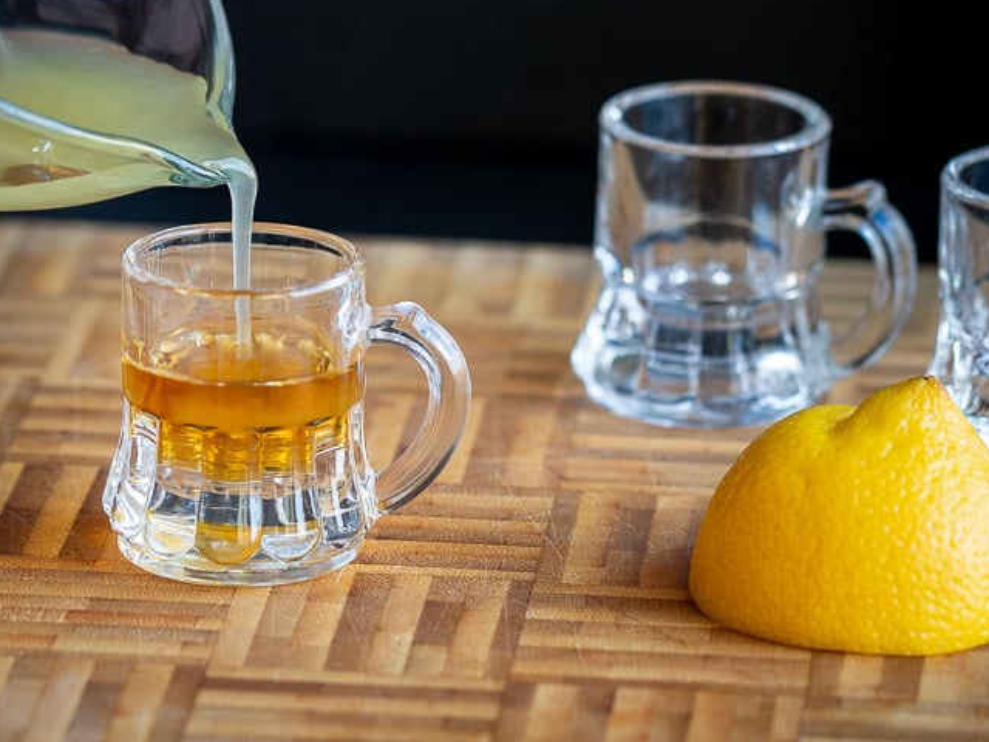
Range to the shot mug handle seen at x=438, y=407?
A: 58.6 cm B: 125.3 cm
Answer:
A
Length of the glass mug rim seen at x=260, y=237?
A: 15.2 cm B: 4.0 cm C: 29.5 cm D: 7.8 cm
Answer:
B
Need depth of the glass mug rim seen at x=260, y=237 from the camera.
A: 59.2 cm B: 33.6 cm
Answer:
A
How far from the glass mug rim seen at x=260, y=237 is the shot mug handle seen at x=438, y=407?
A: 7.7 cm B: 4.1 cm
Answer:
B
